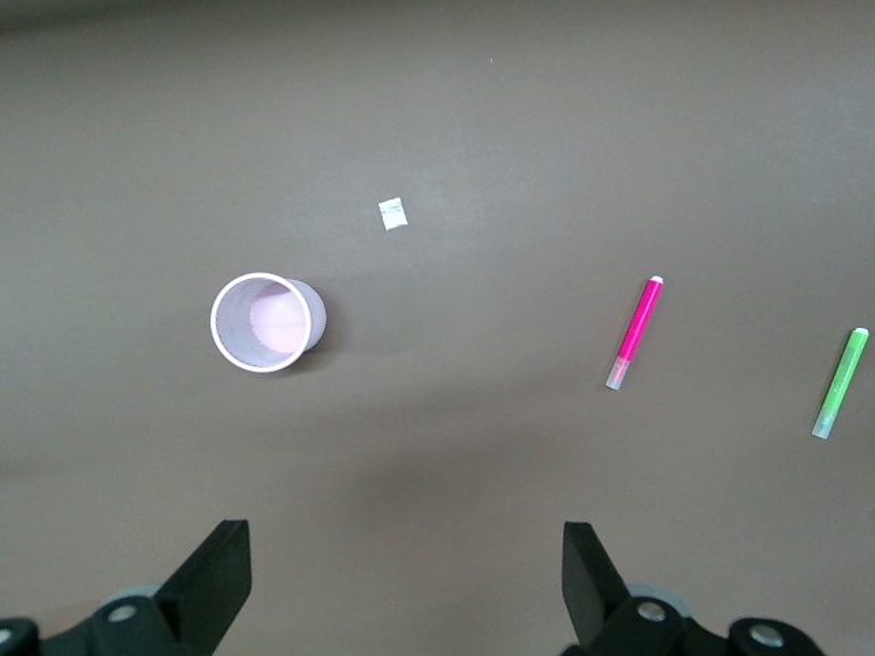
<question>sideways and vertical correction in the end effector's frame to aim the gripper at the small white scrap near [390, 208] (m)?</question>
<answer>Left 0.045 m, up 0.159 m</answer>
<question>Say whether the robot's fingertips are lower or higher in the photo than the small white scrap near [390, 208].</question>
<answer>Lower</answer>
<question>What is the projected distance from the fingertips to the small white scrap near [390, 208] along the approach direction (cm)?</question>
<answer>40.9 cm</answer>
